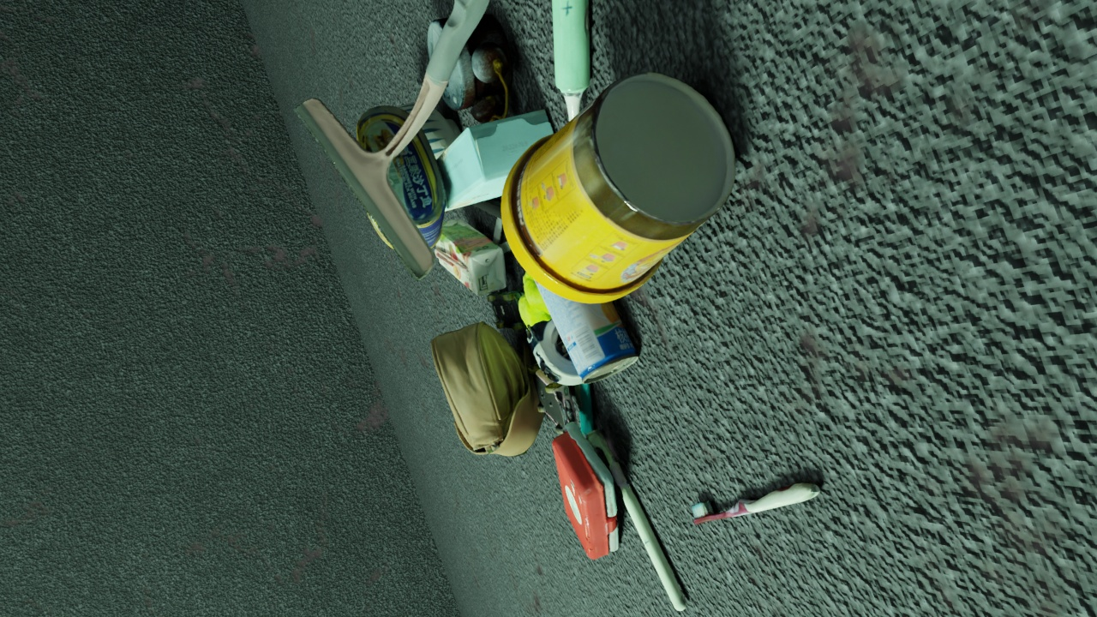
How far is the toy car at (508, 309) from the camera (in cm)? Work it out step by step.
Edge pixels: (505, 289), (505, 328)
Real size ≈ 4.4 cm
Apparent size = 328 - 289 = 39 px
Focal length ≈ 790 px
Depth = focal length * real size / apparent size = 790 * 4.4 / 39 = 89.1 cm
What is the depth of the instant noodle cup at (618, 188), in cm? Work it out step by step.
Edge pixels: (526, 273), (705, 98)
Real size ≈ 15.4 cm
Apparent size = sqrt((705 - 526)^2 + (273 - 98)^2) = 250 px
Depth = focal length * real size / apparent size = 790 * 15.4 / 250 = 48.7 cm
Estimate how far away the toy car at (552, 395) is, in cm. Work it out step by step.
Edge pixels: (535, 369), (565, 429)
Real size ≈ 7.2 cm
Apparent size = sqrt((565 - 535)^2 + (429 - 369)^2) = 67 px
Depth = focal length * real size / apparent size = 790 * 7.2 / 67 = 84.9 cm
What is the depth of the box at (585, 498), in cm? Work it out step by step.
Edge pixels: (573, 422), (601, 557)
Real size ≈ 14.4 cm
Apparent size = sqrt((601 - 573)^2 + (557 - 422)^2) = 138 px
Depth = focal length * real size / apparent size = 790 * 14.4 / 138 = 82.4 cm
